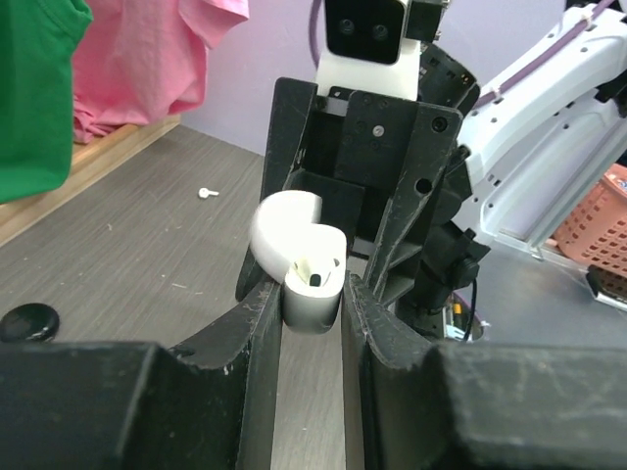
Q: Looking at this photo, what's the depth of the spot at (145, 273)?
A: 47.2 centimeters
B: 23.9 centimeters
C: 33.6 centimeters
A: A
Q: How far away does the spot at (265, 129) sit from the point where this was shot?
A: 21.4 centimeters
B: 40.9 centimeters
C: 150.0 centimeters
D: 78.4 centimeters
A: D
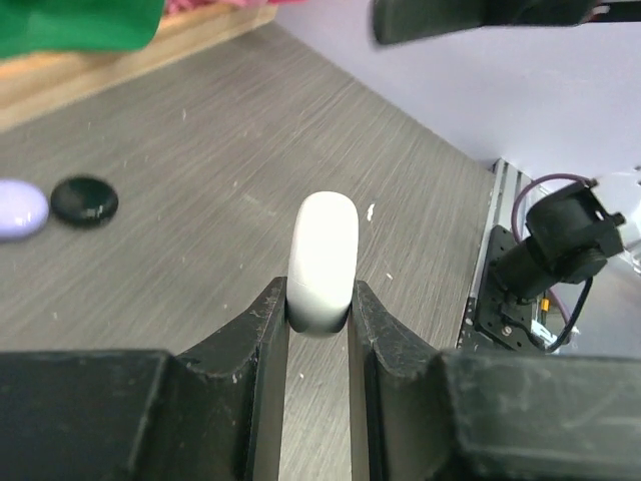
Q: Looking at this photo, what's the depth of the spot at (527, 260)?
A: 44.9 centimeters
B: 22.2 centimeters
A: A
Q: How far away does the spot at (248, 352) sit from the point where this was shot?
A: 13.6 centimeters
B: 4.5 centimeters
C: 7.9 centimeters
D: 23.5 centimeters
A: C
